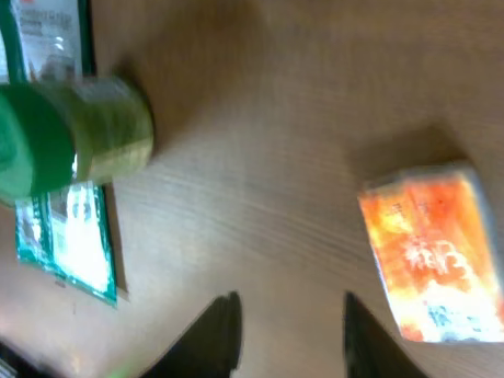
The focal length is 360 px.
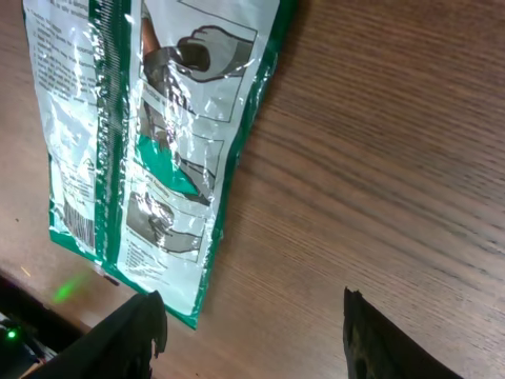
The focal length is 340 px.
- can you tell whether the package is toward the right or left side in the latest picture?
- Left
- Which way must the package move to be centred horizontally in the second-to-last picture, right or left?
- Left
